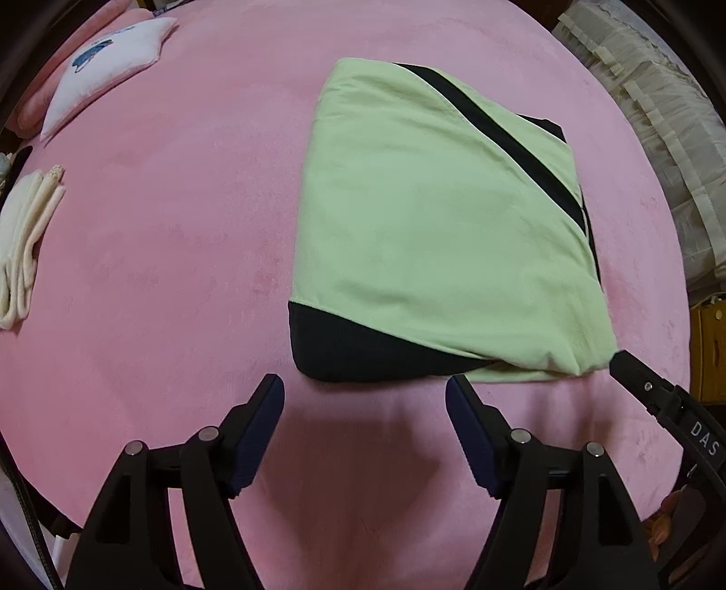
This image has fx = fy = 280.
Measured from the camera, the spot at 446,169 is 216 mm away.
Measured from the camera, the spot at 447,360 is 189 mm away.
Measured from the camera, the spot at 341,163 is 209 mm away.
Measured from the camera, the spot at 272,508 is 178 mm away.
